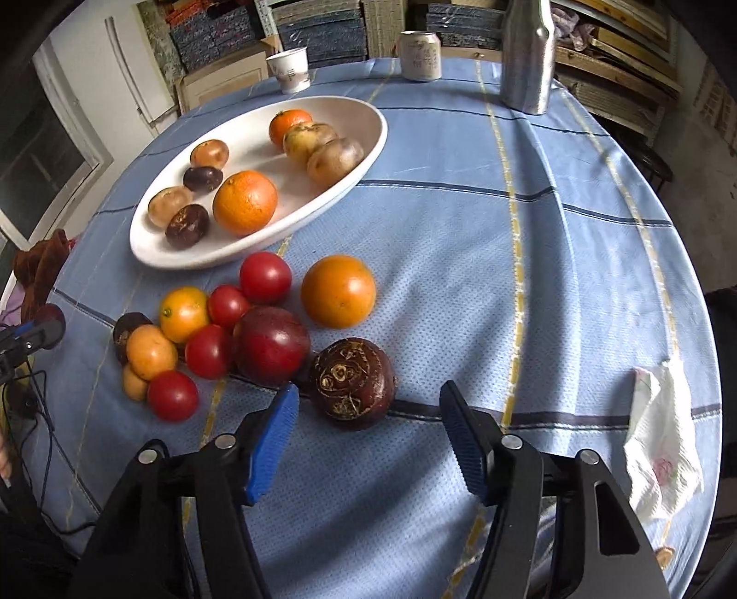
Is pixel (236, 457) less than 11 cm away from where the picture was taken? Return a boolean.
True

